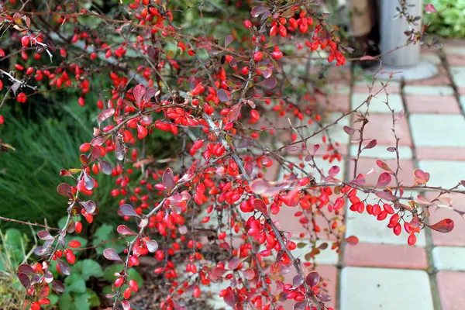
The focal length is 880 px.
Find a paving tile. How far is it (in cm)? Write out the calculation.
Location: (385, 256)
Edges: (344, 254), (426, 258)
Span in the image = √((426 − 344)² + (258 − 254)²) = 82 px
True span ≈ 18.1 cm
Depth = focal length × true span ÷ span in the image = 880 × 18.1 ÷ 82 = 194.2 cm
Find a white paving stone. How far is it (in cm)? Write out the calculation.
Location: (377, 227)
Edges: (346, 219), (425, 239)
Span in the image = √((425 − 346)² + (239 − 219)²) = 81 px
True span ≈ 19.0 cm
Depth = focal length × true span ÷ span in the image = 880 × 19.0 ÷ 81 = 206.4 cm
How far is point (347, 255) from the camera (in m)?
1.95
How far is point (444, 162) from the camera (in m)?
2.31
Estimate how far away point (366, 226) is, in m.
2.05
